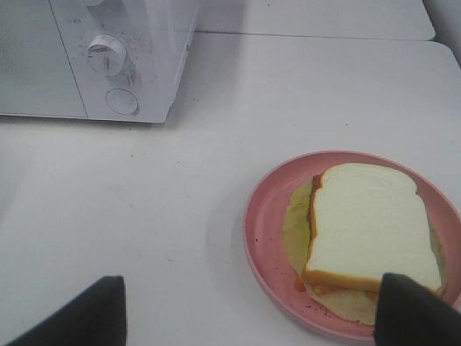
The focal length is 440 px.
### Please say whether the sandwich @ (367,228) lies to the right of the robot's hand.
[1] No
[2] Yes
2

### Where is the round pink plate @ (265,228) left-right relative to the gripper fingers, and how far? I need it in cm.
right by 1.9 centimeters

### The round pink plate @ (265,228): still ahead of the fingertips after they advance 40 centimeters in the direction they face?
[1] No
[2] Yes
1

### What distance separates the sandwich @ (367,228) from the camera?
[1] 98.5 centimeters
[2] 61.1 centimeters
[3] 23.5 centimeters
[4] 37.8 centimeters
4

